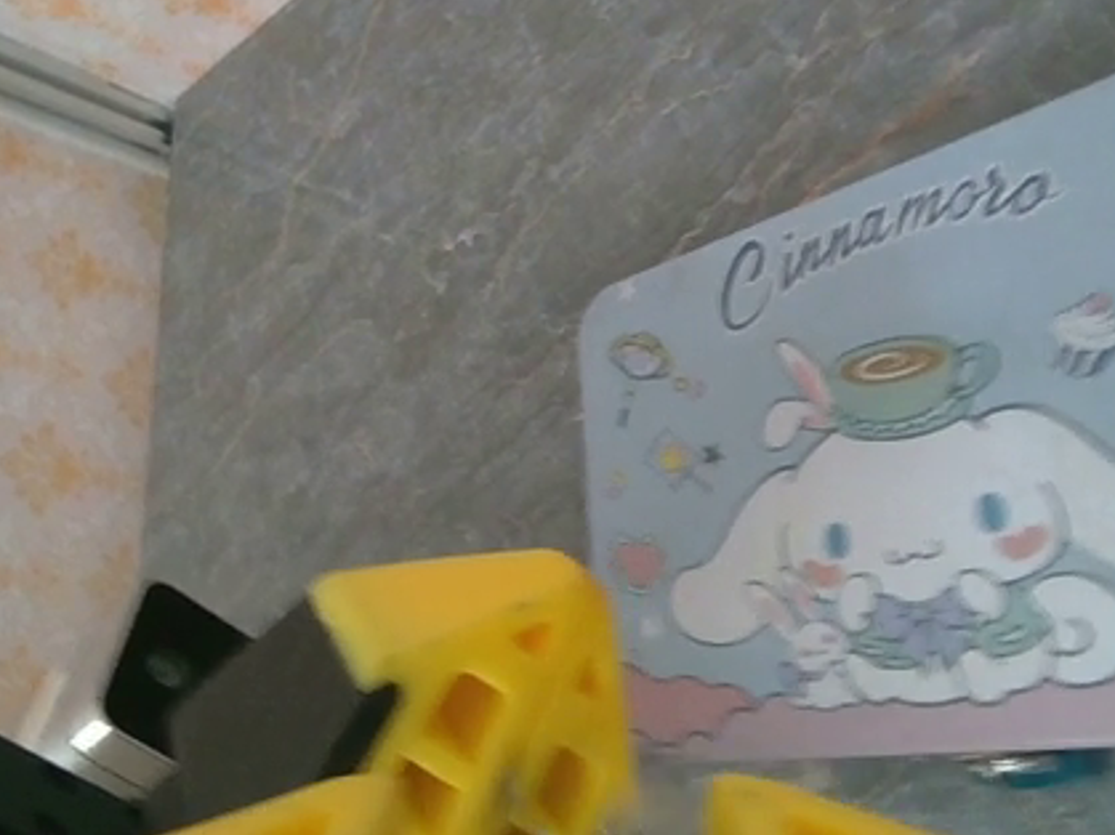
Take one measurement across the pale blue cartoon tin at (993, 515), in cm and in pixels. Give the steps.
True span ≈ 13.0 cm
Opposite edges: (975, 133), (1005, 751)
Apparent span = √((1005 − 975)² + (751 − 133)²) = 619 px
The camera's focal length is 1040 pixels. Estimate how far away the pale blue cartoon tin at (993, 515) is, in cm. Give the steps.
Distance from the camera = focal length × true span / apparent span = 1040 × 13.0 / 619 = 21.8 cm
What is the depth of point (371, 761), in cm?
12.6
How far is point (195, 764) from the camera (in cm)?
14.5
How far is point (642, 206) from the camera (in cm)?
39.4
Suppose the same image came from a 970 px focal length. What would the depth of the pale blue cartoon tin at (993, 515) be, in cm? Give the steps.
Distance from the camera = focal length × true span / apparent span = 970 × 13.0 / 619 = 20.4 cm
